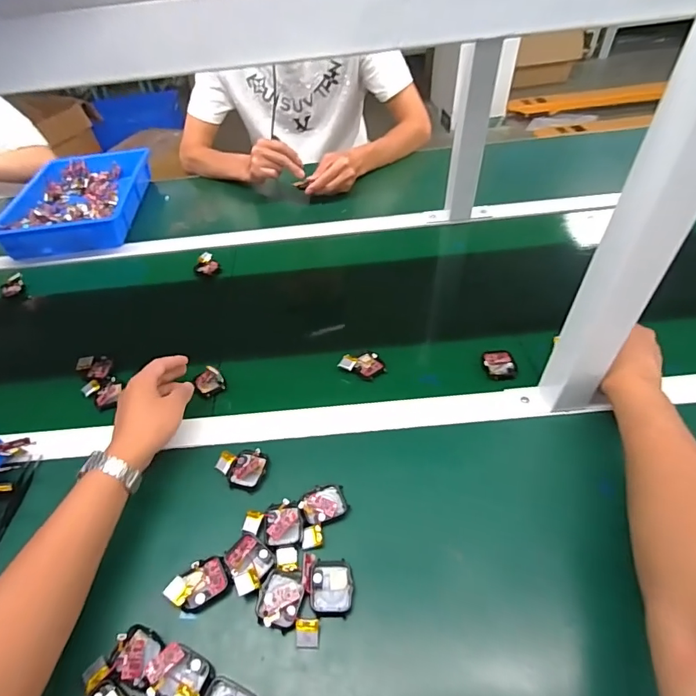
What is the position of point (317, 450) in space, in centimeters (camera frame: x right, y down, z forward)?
(-3.7, 11.6, 49.5)

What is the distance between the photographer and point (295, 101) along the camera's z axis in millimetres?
1010

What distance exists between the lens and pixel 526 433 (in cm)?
48.1

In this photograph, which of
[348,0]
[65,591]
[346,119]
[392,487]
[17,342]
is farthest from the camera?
[17,342]

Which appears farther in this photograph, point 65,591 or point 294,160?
point 294,160

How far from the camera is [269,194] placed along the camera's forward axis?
1.077 m

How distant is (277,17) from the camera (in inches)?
10.93

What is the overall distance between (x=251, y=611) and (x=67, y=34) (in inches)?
17.95

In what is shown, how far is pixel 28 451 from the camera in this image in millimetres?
490

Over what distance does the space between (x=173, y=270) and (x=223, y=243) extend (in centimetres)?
10.1

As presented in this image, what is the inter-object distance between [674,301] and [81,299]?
164.0cm

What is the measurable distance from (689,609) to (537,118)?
8.913ft

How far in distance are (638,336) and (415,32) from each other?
40.1cm

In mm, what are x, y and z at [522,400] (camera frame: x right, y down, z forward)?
(198, 62, 537)

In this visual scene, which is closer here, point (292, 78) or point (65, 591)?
point (65, 591)

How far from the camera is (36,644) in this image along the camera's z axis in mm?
309

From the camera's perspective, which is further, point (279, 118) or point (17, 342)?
point (17, 342)

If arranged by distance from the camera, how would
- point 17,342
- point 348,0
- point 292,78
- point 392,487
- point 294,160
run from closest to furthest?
point 348,0, point 392,487, point 294,160, point 292,78, point 17,342

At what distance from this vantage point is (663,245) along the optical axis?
0.385m

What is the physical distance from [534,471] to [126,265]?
71.0cm

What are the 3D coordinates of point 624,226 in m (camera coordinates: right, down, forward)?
(0.221, -0.098, 0.386)

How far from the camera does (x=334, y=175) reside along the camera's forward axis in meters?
0.863

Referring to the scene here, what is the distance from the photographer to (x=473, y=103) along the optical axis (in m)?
0.692
